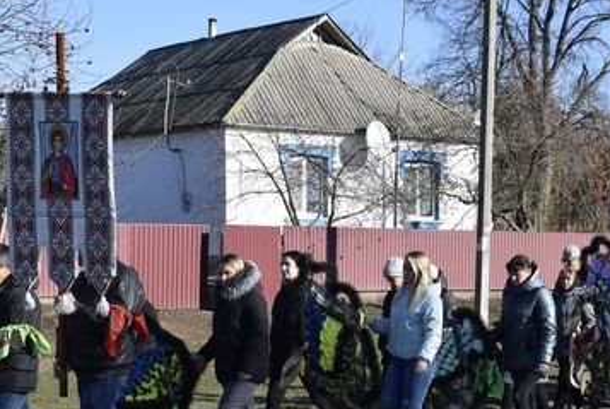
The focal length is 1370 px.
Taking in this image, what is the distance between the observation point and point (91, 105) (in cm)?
1020

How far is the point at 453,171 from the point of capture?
39773mm

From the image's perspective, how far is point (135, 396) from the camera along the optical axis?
11.3m

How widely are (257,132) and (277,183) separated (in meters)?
1.45

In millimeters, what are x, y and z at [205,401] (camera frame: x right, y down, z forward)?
(-1097, 2175, 15099)

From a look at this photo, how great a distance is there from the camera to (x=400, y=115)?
128 feet

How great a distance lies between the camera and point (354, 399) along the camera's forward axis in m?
12.6

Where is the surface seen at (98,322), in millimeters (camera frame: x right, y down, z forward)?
(-1298, 741, 8600)

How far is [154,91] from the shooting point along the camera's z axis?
134 feet

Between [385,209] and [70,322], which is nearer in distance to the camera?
[70,322]

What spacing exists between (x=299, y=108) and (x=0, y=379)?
28.1 meters

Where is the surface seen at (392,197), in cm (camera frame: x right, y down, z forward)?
(238, -19, 3732)

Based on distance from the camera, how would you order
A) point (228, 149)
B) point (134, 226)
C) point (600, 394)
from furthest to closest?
point (228, 149) > point (134, 226) > point (600, 394)

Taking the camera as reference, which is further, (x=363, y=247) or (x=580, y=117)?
(x=580, y=117)

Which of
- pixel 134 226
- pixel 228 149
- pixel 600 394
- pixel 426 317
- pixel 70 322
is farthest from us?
pixel 228 149

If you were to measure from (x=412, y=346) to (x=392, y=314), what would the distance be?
0.54 meters

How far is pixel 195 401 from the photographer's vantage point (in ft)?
49.3

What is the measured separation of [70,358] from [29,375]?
0.81 m

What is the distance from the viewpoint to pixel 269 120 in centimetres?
3616

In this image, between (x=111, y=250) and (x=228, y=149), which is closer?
(x=111, y=250)

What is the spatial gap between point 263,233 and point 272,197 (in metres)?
8.21

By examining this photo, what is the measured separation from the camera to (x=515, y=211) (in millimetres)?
41124

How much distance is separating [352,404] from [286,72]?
86.6ft
